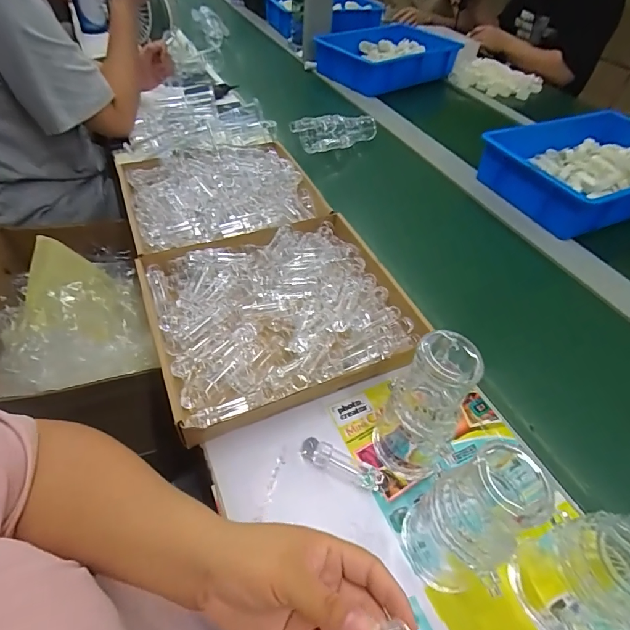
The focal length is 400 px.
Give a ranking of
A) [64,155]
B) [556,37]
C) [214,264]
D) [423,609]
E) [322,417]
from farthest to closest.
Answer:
[556,37], [64,155], [214,264], [322,417], [423,609]

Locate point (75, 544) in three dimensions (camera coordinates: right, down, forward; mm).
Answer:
(-171, 164, 288)

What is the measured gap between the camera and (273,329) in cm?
53.9

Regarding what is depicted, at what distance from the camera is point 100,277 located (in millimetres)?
822

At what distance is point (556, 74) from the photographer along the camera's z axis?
4.599ft

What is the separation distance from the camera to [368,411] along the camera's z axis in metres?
0.480

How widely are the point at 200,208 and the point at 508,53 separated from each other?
56.26 inches

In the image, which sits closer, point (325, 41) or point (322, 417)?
point (322, 417)

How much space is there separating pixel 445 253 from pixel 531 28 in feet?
3.727

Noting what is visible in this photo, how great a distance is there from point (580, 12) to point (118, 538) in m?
1.940

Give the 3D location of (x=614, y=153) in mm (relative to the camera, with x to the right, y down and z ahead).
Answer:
(653, -352, 878)

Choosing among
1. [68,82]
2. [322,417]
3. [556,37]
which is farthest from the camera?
[556,37]

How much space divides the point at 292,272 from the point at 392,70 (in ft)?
2.976

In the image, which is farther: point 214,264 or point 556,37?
point 556,37

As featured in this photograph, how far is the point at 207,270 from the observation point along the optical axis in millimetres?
534

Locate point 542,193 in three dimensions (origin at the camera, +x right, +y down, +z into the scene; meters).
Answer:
(0.427, -0.227, 0.754)

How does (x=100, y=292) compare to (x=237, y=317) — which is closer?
(x=237, y=317)

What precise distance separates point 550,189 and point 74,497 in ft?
2.707

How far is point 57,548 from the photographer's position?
0.284m

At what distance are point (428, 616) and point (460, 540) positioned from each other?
11.2 cm

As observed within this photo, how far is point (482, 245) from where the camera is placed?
0.916 meters

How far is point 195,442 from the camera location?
0.426 metres

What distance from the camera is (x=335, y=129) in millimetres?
924
